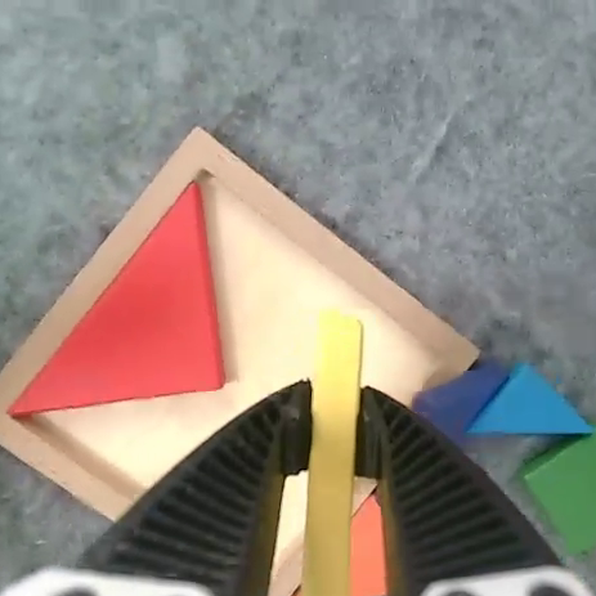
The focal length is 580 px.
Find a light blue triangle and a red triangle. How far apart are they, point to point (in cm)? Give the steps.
Light blue triangle: pixel (528, 406), depth ≈ 20.7 cm
Red triangle: pixel (143, 323), depth ≈ 19.5 cm
Difference across the image ≈ 13.5 cm
Depth difference = 20.7 - 19.5 = 1.2 cm
Straight-line distance = sqrt(difference across the image^2 + depth difference^2) = sqrt(13.5^2 + 1.2^2) = 13.6 cm
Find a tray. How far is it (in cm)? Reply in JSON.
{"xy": [323, 232], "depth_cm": 20.4}
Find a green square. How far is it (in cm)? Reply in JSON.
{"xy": [586, 487], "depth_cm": 21.1}
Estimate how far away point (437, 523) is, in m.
0.090
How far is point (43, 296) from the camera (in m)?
0.201
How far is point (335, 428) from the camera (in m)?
0.118
